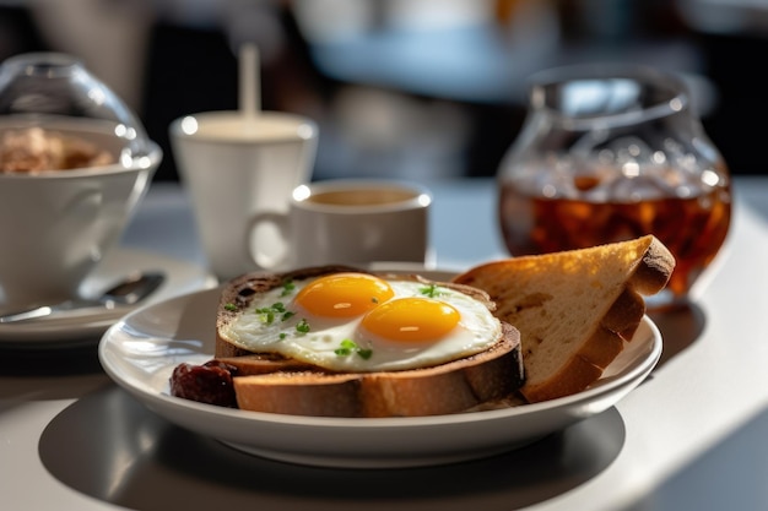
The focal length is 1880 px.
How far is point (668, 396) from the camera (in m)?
0.878
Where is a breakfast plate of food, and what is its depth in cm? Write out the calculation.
Position in the image: (399, 354)
Opposite edges: (114, 379), (659, 335)
Apparent size = √((659 − 114)² + (379 − 335)²) = 547 px
Real size ≈ 23.5 cm
Depth = focal length × real size ÷ apparent size = 1880 × 23.5 ÷ 547 = 80.8 cm
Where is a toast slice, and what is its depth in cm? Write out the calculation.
Position in the image: (362, 386)
Opposite edges: (215, 352), (519, 384)
Apparent size = √((519 − 215)² + (384 − 352)²) = 306 px
Real size ≈ 12.6 cm
Depth = focal length × real size ÷ apparent size = 1880 × 12.6 ÷ 306 = 77.4 cm
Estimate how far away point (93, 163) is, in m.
1.023
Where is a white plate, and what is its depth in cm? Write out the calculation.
Position in the image: (339, 439)
Opposite edges: (103, 365), (618, 400)
Apparent size = √((618 − 103)² + (400 − 365)²) = 516 px
Real size ≈ 20.8 cm
Depth = focal length × real size ÷ apparent size = 1880 × 20.8 ÷ 516 = 75.8 cm
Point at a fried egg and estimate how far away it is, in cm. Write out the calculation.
Position in the image: (366, 322)
Opposite edges: (231, 322), (501, 327)
Apparent size = √((501 − 231)² + (327 − 322)²) = 270 px
Real size ≈ 11.8 cm
Depth = focal length × real size ÷ apparent size = 1880 × 11.8 ÷ 270 = 82.2 cm
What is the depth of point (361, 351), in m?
0.796
